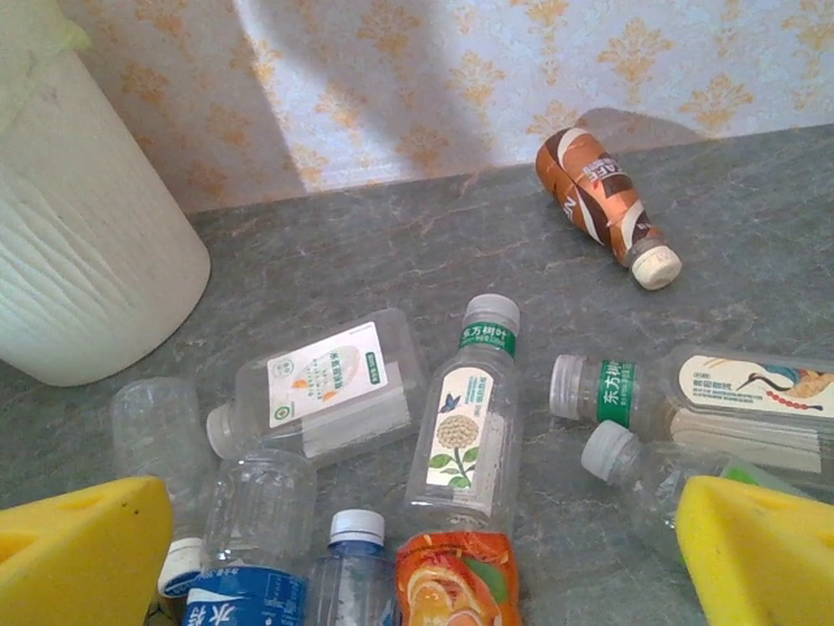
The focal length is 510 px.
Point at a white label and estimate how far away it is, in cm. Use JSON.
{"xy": [340, 368], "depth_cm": 36.0}
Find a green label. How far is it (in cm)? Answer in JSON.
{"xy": [488, 333], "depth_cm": 35.0}
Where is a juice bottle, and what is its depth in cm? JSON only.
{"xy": [456, 566], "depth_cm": 24.8}
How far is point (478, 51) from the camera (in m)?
0.47
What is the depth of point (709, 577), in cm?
8.5
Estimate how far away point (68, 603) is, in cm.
6.8
